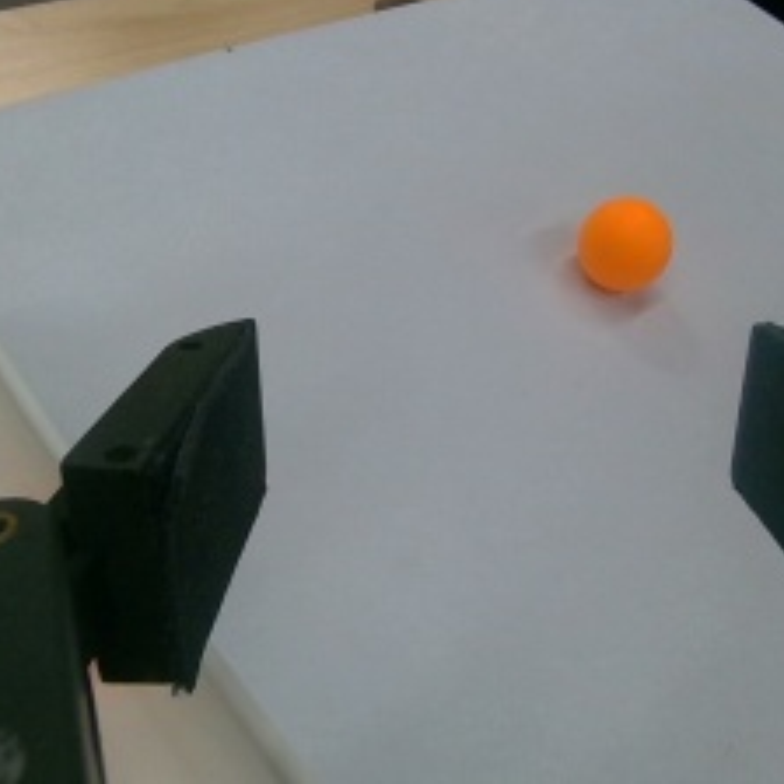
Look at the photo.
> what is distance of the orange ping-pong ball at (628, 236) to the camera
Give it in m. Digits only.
0.317
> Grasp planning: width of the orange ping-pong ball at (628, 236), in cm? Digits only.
3.9
